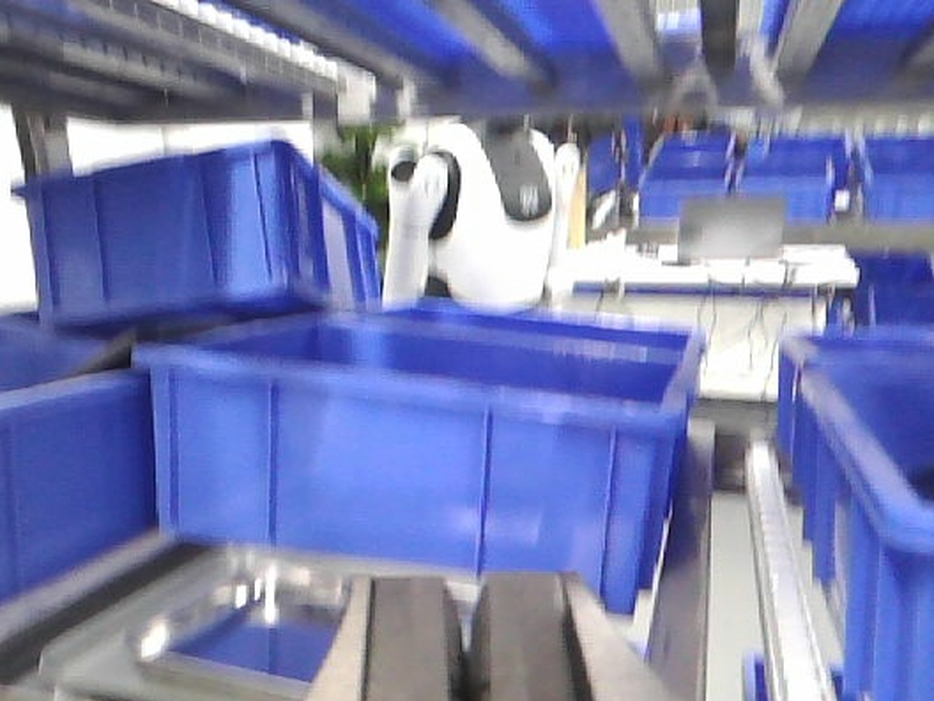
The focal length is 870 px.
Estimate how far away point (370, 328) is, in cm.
105.1
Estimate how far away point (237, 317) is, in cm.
106.6
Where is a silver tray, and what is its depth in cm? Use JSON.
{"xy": [206, 623], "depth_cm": 65.9}
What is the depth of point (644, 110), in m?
1.07
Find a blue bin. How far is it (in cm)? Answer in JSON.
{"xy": [418, 434], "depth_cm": 70.5}
